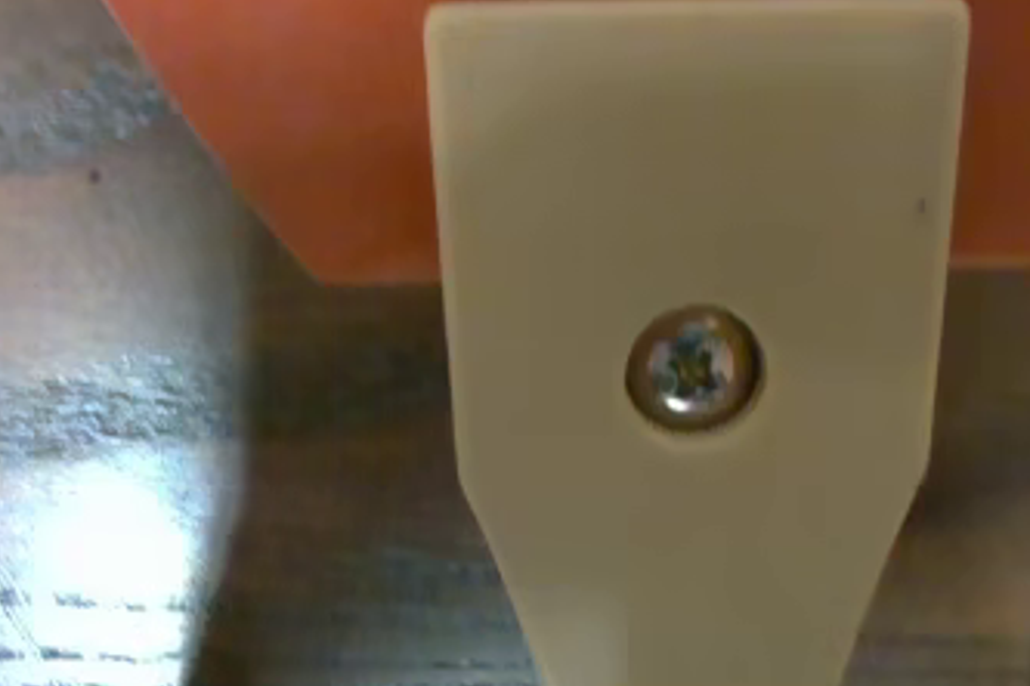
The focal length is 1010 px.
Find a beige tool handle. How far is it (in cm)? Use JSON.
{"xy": [700, 143], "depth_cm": 5.9}
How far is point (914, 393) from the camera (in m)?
0.066
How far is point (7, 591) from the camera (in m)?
0.090
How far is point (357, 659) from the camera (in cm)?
9.4
